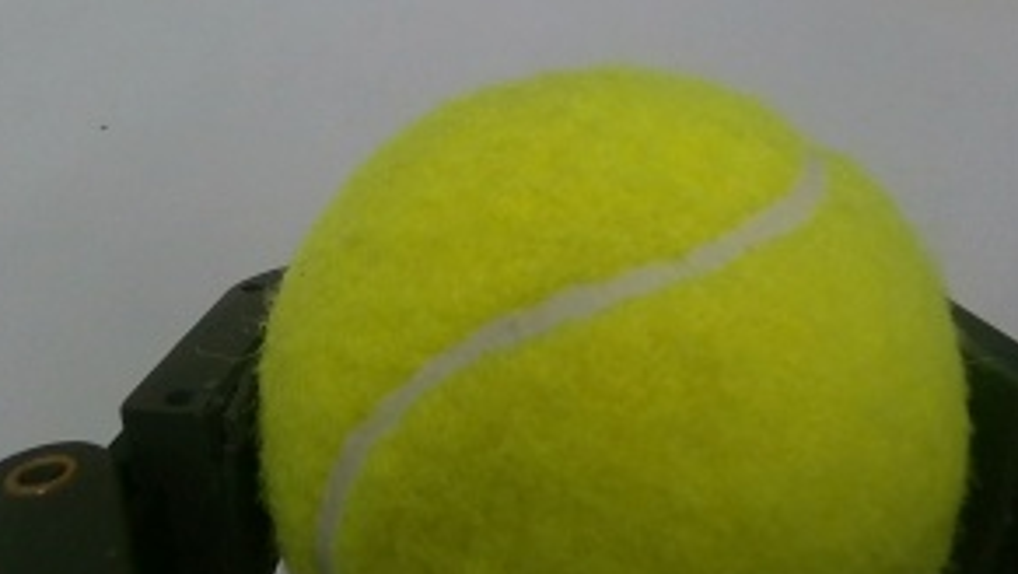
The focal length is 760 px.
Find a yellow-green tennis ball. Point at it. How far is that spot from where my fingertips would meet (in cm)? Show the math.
Where the fingertips would meet: pixel (561, 318), depth ~ 11.2 cm
Yellow-green tennis ball: pixel (613, 400), depth ~ 5.5 cm
Forward = object depth - fingertip depth = 5.5 - 11.2 = -5.7 cm
Right of the fingertips ~ -0.1 cm
Down from the fingertips ~ 0.5 cm
Straight-line distance = sqrt(forward**2 + right**2 + down**2) = sqrt((-5.7)**2 + (-0.1)**2 + 0.5**2) = 5.7 cm
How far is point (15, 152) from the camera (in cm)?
19.0
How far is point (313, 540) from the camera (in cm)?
6.5
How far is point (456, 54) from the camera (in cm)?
21.9
